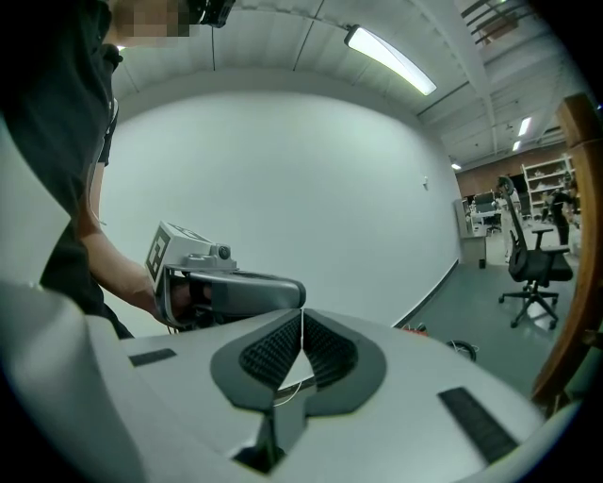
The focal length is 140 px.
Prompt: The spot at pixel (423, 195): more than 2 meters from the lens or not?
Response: No.

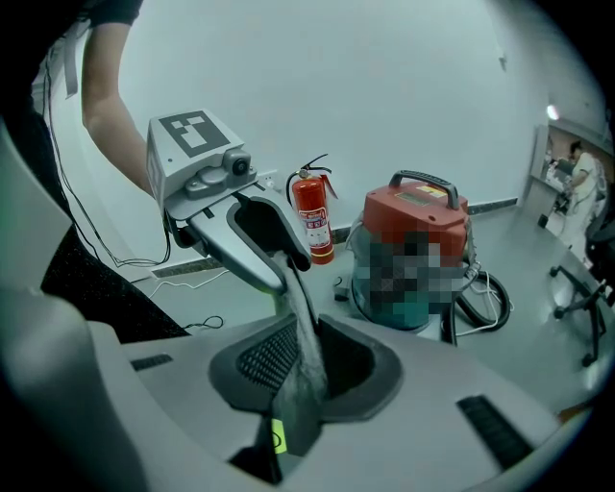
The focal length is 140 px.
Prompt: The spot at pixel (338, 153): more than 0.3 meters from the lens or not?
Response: Yes.

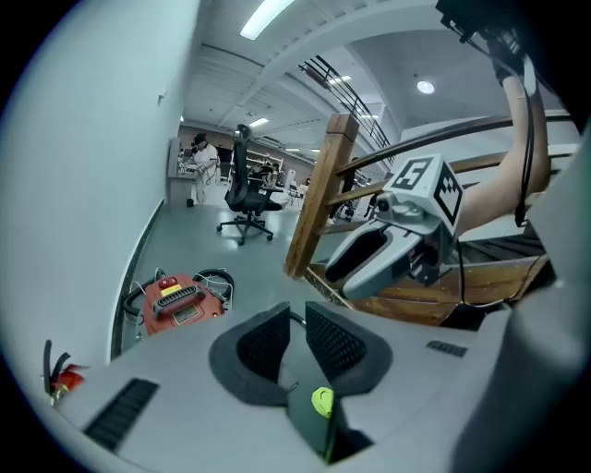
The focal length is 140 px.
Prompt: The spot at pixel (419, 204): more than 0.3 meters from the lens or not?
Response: No.

